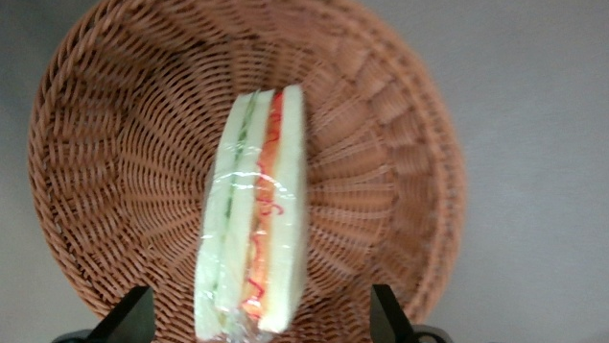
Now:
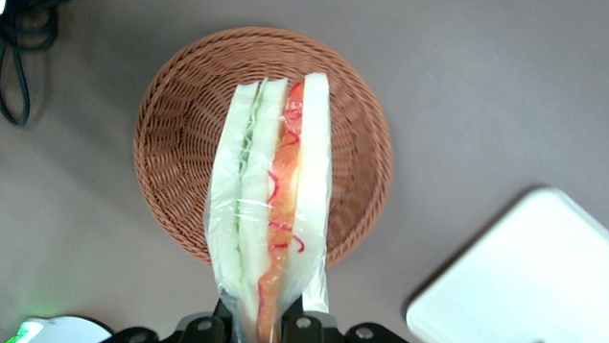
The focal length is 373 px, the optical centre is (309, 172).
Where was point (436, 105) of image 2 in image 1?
[537, 184]
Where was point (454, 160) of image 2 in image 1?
[534, 273]
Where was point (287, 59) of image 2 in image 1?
[323, 44]
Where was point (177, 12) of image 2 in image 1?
out of view
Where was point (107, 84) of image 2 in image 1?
[28, 6]
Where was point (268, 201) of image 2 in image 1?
moved
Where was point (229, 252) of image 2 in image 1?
moved
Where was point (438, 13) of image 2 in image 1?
[595, 39]
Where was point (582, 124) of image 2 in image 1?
out of view
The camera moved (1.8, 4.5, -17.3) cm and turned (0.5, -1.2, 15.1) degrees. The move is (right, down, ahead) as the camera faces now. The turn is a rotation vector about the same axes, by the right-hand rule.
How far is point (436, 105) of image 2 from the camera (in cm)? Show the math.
In image 1: (537, 184)
Lens distortion: small
With the camera's turn undone = (537, 184) rotated by (-0.5, 1.2, -15.1) degrees = (543, 126)
Disparity in x = 543 - 436 = 107 px
Pixels from centre = 543 - 309 = 234 px
Depth = (focal length * move right - pixels from centre * move ahead) / disparity = (373 * 1.8 - 234 * (-17.3)) / 107 = (671.4 - (-4048.2)) / 107 = 4719.6 / 107 = 44.1 cm
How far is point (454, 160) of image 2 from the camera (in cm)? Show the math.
In image 1: (534, 273)
Lens distortion: small
With the camera's turn undone = (534, 273) rotated by (-0.5, 1.2, -15.1) degrees = (564, 214)
Disparity in x = 564 - 454 = 110 px
Pixels from centre = 564 - 309 = 255 px
Depth = (focal length * move right - pixels from centre * move ahead) / disparity = (373 * 1.8 - 255 * (-17.3)) / 110 = (671.4 - (-4411.5)) / 110 = 5082.9 / 110 = 46.2 cm
